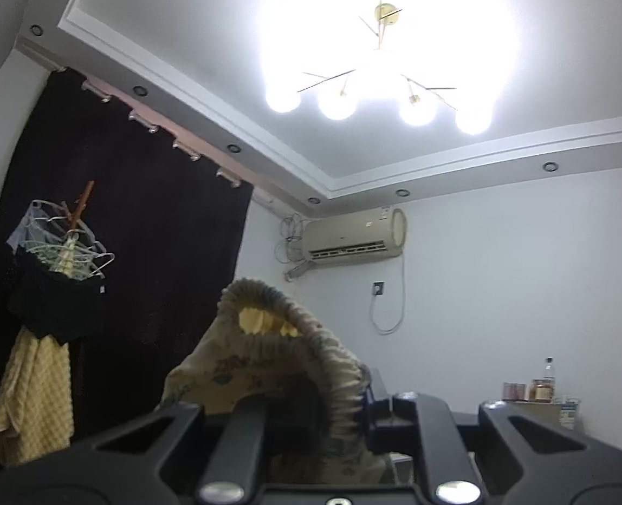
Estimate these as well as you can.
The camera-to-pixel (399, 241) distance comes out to 2.59 metres.
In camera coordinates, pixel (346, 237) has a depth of 2.80 metres.
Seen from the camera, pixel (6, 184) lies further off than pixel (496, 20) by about 0.22 metres.
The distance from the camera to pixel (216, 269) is 2.56 metres.
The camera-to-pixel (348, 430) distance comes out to 0.10 metres.
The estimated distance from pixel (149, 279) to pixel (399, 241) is 1.57 metres.
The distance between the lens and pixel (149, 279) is 2.15 metres.
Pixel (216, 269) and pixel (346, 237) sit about 0.91 metres from each other.
